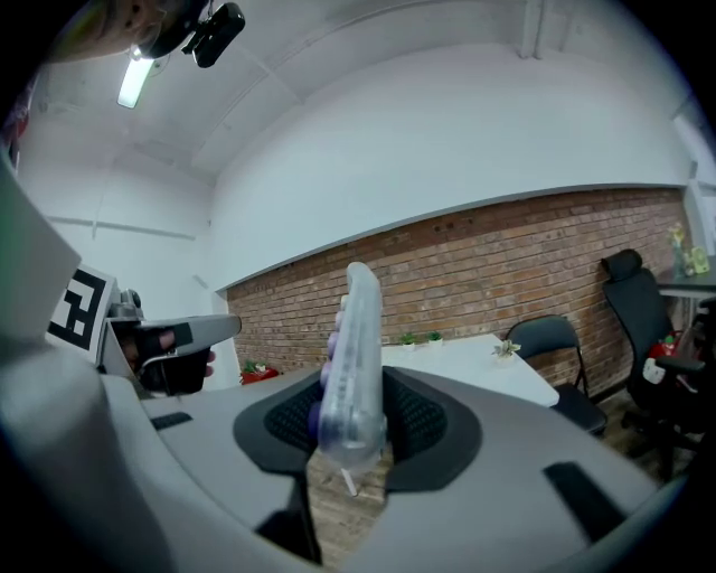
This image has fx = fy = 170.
Operator: I'd like the distance from the camera to the spot at (236, 202).
Robot: ~1421 mm.
Operator: quick q: the spot at (459, 241) farther from cam than the spot at (235, 186)?
Robot: No.
Operator: The spot at (459, 241) is how far from the spot at (279, 353)?
Robot: ~1582 mm.
Operator: quick q: the spot at (339, 170) under 500 mm from the cam?
Robot: No.
